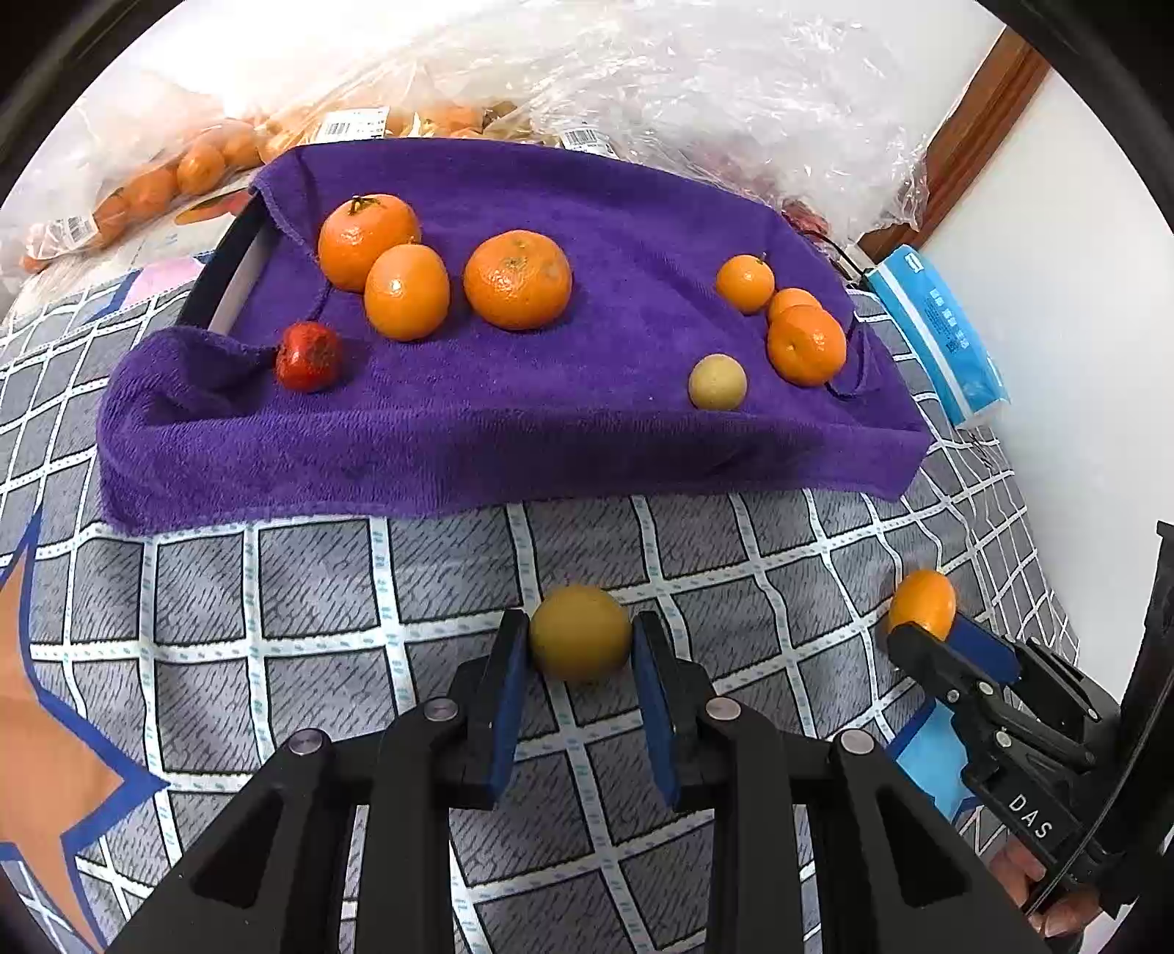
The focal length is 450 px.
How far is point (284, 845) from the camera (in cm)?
3.9
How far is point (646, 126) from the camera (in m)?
0.218
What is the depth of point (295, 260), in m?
0.146
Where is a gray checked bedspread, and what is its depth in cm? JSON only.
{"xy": [331, 588], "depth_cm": 11.2}
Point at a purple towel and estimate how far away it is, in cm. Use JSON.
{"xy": [478, 441], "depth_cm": 11.1}
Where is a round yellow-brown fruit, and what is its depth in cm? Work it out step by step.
Position in the image: (580, 632)
Edge pixels: (530, 633), (631, 633)
Size in the image = 631 - 530 = 101 px
Physical size: about 2.5 cm
Distance = focal length * physical size / size in the image = 450 * 2.5 / 101 = 11.1 cm
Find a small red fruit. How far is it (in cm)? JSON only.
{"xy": [309, 357], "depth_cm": 11.7}
